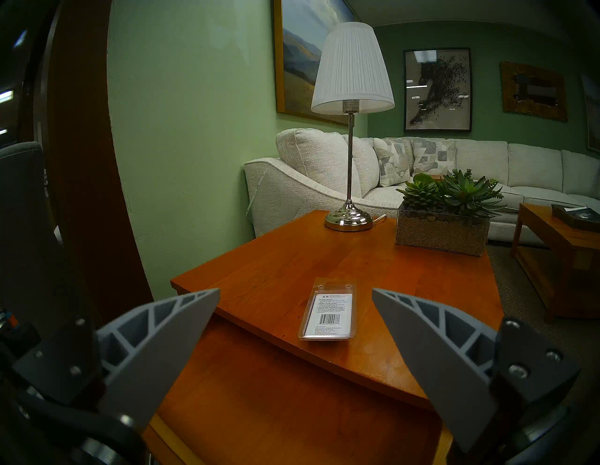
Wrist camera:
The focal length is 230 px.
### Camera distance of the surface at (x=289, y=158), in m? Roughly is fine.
1.07 metres.

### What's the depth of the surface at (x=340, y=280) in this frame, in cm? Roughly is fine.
41 centimetres.

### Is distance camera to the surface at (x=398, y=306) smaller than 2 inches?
No.

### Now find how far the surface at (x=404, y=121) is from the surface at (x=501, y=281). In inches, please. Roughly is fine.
85 inches.

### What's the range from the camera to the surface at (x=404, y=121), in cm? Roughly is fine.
267 centimetres.

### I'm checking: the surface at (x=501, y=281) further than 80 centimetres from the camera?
Yes.

